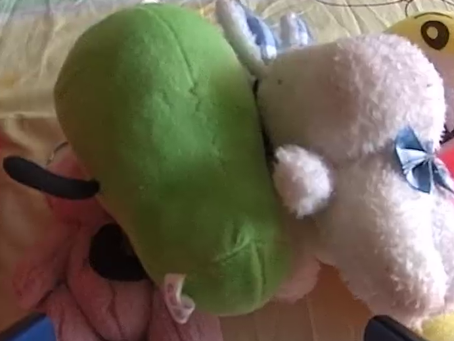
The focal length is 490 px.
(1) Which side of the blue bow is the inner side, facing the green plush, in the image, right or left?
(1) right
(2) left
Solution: (2)
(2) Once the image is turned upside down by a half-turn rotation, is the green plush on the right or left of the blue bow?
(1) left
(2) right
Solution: (2)
